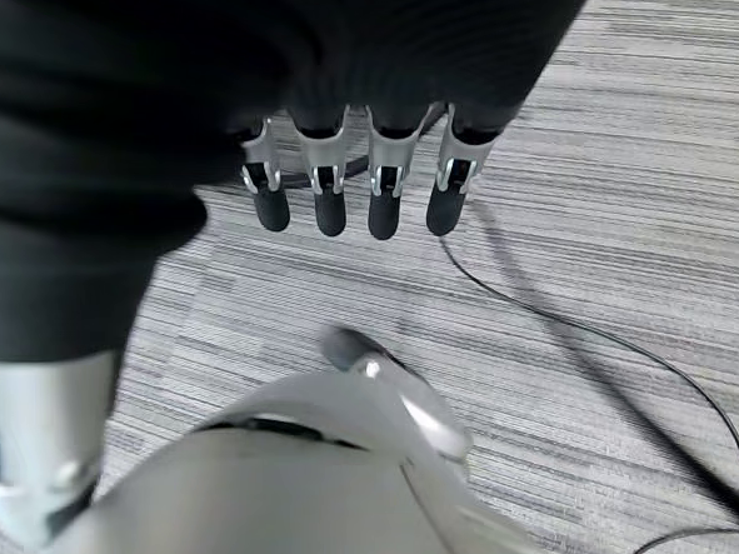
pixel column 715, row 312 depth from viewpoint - 56 centimetres.
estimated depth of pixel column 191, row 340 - 69 centimetres.
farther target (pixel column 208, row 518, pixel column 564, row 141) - Pixel column 564, row 141.
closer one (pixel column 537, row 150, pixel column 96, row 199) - Pixel column 96, row 199.
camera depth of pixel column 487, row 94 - 8 centimetres.
